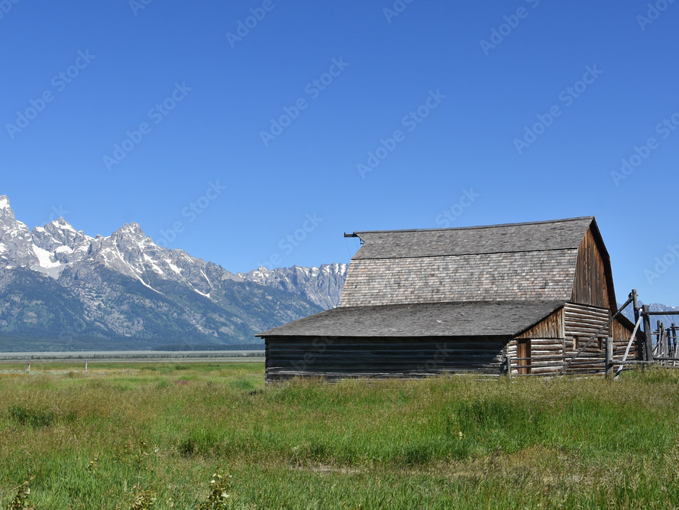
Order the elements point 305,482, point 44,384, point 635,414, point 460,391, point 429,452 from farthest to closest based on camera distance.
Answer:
point 44,384 > point 460,391 > point 635,414 > point 429,452 > point 305,482

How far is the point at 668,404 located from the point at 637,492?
6363mm

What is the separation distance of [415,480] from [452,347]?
1860 cm

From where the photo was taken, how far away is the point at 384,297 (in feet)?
111

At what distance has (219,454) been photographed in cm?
1042

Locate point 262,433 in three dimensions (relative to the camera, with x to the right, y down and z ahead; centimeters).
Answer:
(-131, 302, 1103)

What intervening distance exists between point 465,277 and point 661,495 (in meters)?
26.6

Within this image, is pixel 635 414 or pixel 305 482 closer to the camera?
pixel 305 482

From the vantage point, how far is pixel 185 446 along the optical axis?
10997mm

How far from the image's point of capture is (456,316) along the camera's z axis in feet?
91.1

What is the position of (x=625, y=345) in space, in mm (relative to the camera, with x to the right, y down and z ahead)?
(15904, 5024, 35941)

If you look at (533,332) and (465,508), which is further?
(533,332)

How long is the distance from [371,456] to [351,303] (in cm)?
2472

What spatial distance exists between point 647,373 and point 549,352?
9.22 m

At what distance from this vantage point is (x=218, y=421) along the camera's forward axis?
40.7 feet

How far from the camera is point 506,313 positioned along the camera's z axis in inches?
1078

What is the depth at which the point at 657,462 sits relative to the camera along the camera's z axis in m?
8.02

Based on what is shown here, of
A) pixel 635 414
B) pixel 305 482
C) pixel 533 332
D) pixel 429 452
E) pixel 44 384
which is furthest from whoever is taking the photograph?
pixel 44 384

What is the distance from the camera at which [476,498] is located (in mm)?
6719

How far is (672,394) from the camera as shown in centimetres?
1356

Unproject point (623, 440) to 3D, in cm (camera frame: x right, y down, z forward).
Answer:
(437, 285, 993)

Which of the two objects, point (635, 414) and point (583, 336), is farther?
point (583, 336)

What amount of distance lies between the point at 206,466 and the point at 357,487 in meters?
2.40
